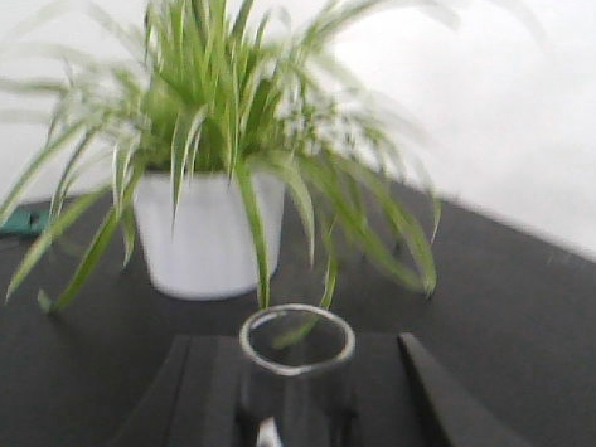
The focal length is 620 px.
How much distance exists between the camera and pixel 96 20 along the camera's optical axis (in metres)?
0.91

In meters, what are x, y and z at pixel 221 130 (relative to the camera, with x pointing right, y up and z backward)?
(-0.066, 0.080, -0.529)

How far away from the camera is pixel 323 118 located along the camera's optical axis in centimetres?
58.7

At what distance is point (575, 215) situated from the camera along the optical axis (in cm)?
72.1

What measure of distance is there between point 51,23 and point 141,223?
0.42m

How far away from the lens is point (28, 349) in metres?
0.55

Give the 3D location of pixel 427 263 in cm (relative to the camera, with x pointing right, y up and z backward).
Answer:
(13.6, -4.2, -65.4)

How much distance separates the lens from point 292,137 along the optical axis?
59.4 centimetres

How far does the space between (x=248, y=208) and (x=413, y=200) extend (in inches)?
19.34

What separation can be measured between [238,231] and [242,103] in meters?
0.13

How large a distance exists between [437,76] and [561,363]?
487 millimetres

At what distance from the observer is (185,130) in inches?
17.78

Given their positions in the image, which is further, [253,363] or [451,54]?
[451,54]

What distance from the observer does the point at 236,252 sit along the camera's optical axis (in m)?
0.62

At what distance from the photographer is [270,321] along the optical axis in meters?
0.12

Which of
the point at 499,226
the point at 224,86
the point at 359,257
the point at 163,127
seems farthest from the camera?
the point at 499,226

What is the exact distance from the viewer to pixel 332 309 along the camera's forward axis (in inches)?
24.03

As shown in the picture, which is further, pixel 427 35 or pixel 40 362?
pixel 427 35

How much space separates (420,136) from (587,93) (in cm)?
29.6

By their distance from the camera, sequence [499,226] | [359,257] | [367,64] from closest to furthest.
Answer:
[359,257] < [499,226] < [367,64]

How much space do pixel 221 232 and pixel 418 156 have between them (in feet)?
1.48

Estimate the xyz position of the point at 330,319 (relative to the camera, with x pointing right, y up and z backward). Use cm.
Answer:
(0.6, -1.7, -11.3)

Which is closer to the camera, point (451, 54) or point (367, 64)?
point (451, 54)
